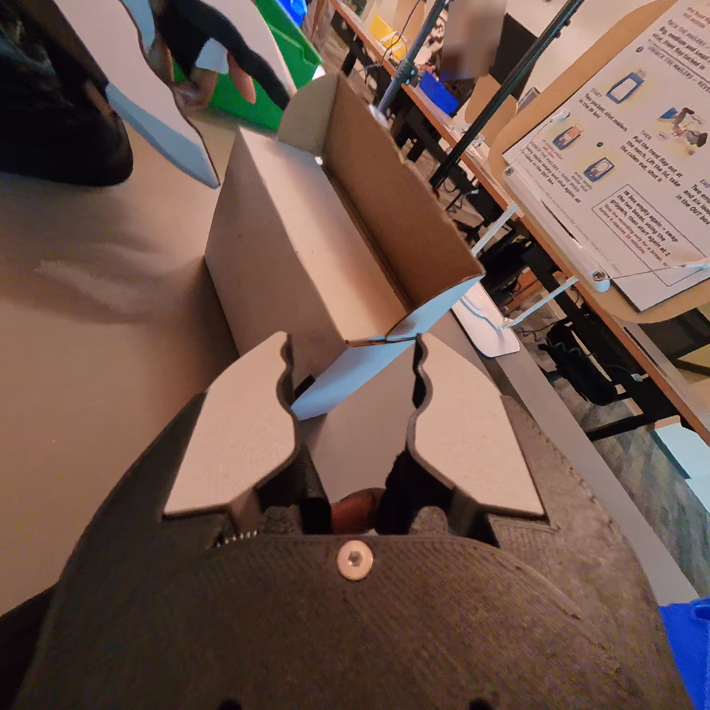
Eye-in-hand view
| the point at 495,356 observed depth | 47 centimeters |
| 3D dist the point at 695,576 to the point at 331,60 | 618 centimeters |
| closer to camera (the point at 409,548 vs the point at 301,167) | the point at 409,548 |
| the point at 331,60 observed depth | 371 centimeters |
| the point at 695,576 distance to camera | 219 centimeters |
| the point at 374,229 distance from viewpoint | 18 centimeters |
